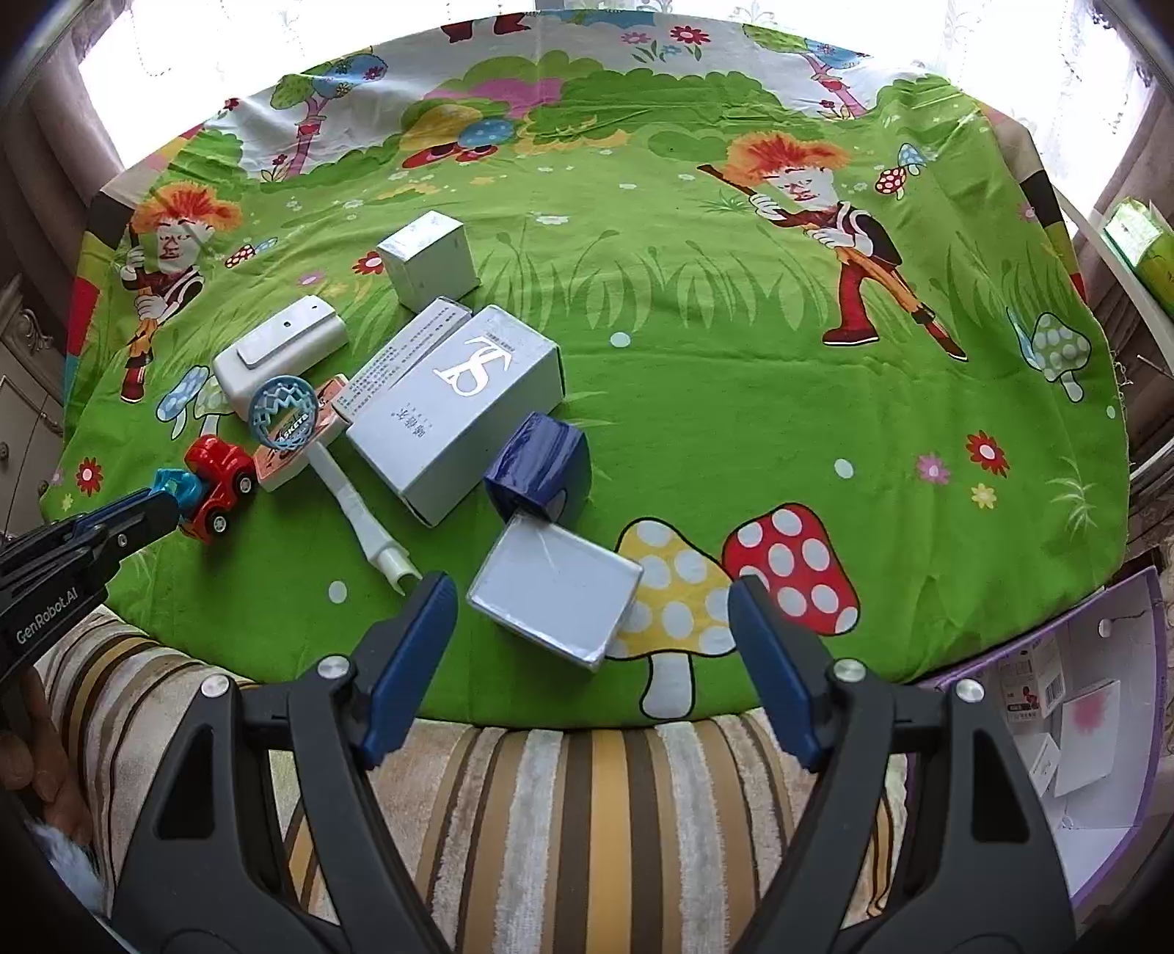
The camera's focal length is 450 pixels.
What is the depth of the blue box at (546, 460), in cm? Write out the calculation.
Real span ≈ 3.1 cm
Edges: (524, 511), (564, 421)
Apparent span = √((564 − 524)² + (511 − 421)²) = 98 px
Distance = focal length × real span / apparent span = 450 × 3.1 / 98 = 14.2 cm
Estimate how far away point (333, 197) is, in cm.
33.4
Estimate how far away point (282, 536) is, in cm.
17.4
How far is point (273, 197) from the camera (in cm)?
32.5
